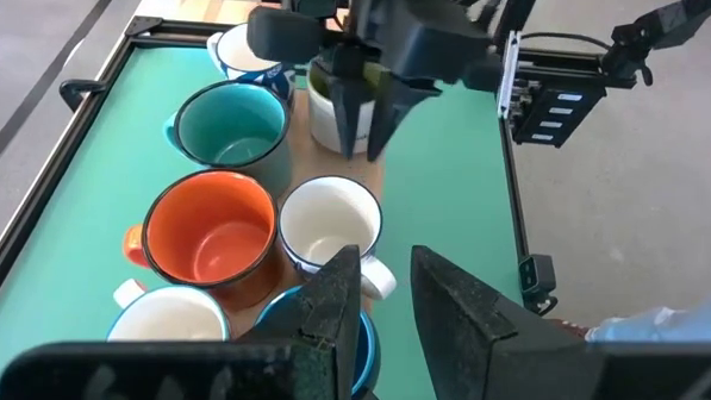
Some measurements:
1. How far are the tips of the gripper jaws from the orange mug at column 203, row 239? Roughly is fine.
33 centimeters.
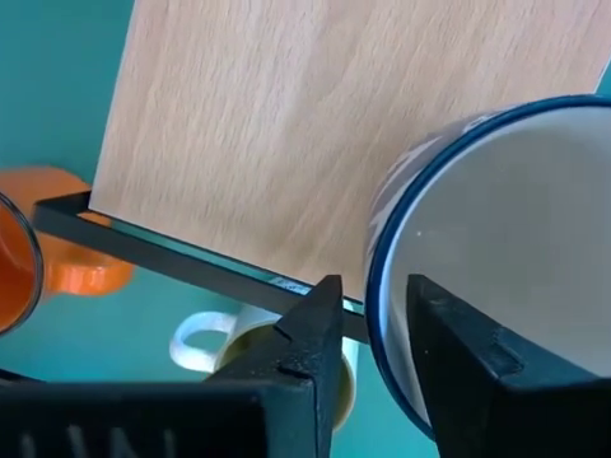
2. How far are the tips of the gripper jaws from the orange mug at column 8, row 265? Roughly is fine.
34 centimeters.
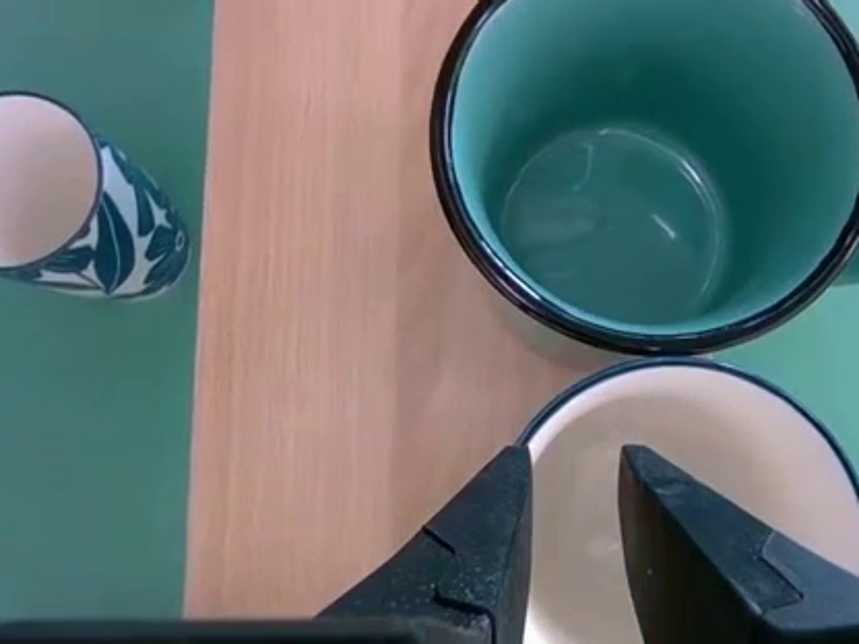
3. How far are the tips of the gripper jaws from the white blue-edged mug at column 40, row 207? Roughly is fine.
32 centimeters.
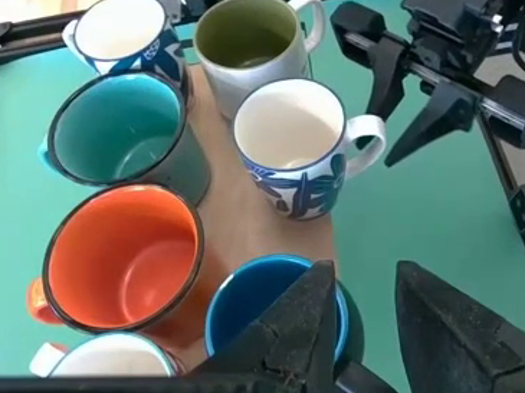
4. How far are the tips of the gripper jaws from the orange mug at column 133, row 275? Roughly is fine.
34 centimeters.
